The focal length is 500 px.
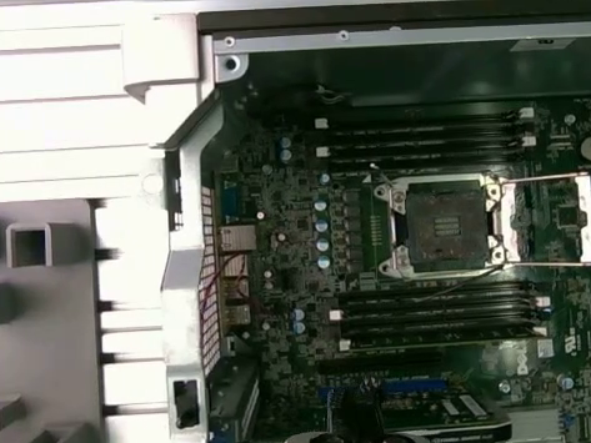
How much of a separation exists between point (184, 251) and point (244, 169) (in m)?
0.149

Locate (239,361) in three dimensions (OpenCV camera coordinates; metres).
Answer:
(-0.038, 0.096, 0.342)

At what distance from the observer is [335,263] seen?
0.362 meters

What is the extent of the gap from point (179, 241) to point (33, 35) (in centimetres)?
27.1

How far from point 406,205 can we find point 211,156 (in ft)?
0.535

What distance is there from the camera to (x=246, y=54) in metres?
0.217

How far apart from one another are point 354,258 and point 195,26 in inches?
7.90

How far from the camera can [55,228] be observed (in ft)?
1.157

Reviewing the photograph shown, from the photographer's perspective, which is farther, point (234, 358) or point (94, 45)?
point (94, 45)

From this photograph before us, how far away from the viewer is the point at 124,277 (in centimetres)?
38.8

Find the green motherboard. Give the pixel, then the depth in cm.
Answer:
[289, 261], 36.4 cm

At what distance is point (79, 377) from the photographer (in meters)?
0.382

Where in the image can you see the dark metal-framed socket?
(444, 226)

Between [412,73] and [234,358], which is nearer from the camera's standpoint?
[412,73]

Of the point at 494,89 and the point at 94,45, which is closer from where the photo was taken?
the point at 494,89

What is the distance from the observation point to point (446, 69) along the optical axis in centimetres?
27.3

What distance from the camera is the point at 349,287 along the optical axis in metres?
0.362

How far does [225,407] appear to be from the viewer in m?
0.267

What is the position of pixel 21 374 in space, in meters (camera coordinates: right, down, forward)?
(-0.206, 0.116, 0.383)
